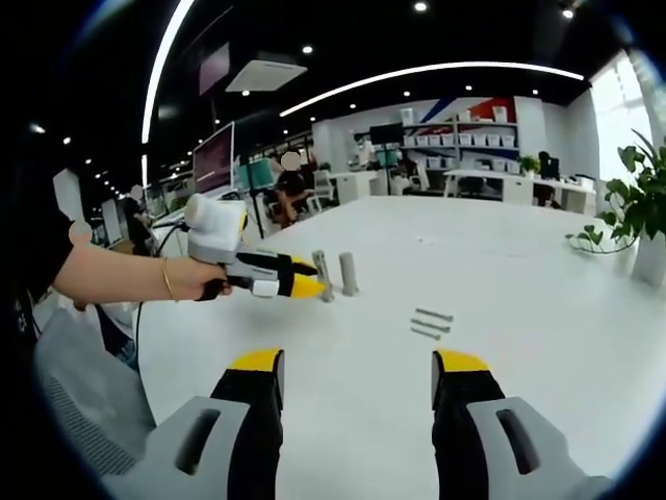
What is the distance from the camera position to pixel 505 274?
31.0 centimetres

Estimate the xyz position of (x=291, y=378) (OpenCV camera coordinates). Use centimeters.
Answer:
(-5.8, 13.0, 19.8)

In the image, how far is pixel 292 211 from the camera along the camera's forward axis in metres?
2.298

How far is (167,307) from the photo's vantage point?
0.339 meters

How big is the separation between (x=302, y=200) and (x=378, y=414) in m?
2.491

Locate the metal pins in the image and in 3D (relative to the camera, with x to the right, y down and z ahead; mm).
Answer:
(349, 273), at (2, 29, 319)

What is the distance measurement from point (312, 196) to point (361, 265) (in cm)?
235.0

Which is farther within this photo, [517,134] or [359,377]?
[517,134]

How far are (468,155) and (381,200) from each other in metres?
4.685

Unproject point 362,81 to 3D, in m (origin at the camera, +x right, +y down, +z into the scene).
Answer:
(0.305, -3.472, 3.460)

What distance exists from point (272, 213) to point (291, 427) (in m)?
2.401

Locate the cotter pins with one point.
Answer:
[429, 324]

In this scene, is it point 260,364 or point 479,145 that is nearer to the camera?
point 260,364

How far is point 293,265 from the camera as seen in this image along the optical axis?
30.2 cm

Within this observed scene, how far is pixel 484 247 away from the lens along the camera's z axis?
418 millimetres

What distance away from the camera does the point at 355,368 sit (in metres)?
0.205

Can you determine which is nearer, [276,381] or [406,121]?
[276,381]

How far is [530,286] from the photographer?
262 mm

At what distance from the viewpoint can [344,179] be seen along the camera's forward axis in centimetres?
366.4
